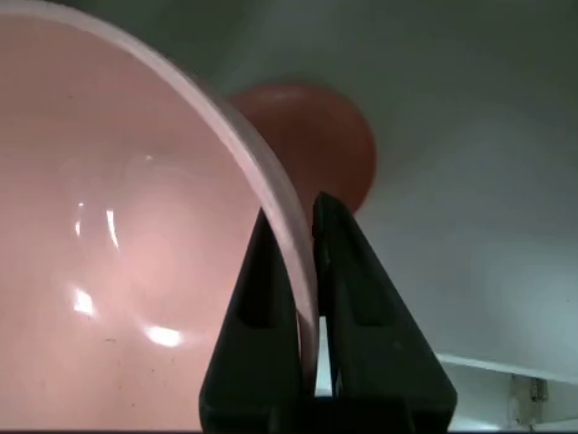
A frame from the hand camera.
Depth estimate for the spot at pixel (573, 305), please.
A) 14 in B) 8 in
B
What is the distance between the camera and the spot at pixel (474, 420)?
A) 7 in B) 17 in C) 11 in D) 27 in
B
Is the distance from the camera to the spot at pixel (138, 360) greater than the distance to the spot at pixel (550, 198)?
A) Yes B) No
B
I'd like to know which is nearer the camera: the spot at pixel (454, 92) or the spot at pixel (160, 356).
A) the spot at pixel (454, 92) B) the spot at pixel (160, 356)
B
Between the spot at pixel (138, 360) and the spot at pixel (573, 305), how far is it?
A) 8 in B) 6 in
A
